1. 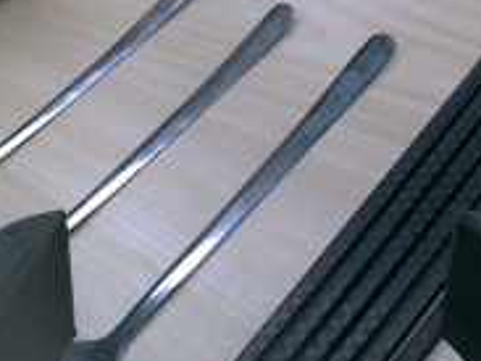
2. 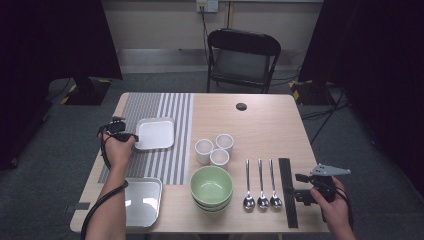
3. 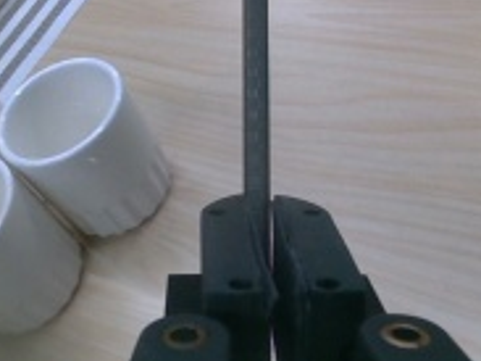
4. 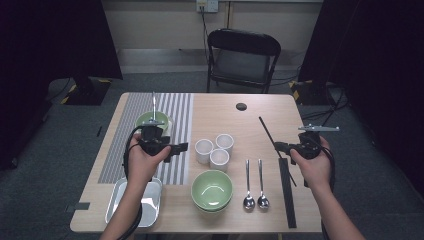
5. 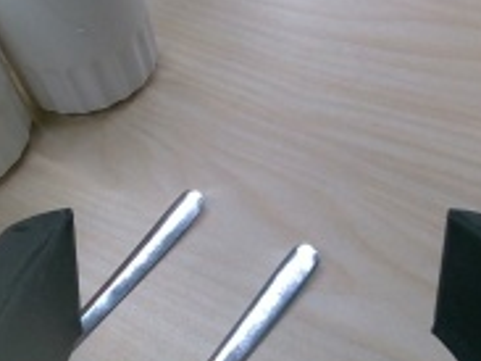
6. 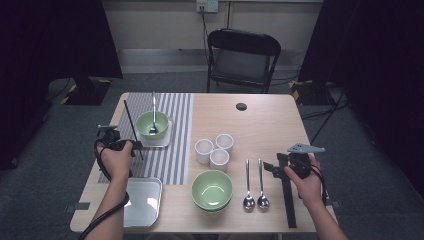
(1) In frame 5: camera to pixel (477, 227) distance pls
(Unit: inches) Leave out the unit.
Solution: 3.6
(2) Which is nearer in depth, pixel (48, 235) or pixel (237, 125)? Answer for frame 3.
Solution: pixel (48, 235)
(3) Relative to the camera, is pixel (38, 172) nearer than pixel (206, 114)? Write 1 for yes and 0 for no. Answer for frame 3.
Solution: 1
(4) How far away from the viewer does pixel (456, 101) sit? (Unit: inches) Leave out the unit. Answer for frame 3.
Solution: 11.2
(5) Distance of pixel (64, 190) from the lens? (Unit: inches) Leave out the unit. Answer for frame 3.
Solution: 9.9
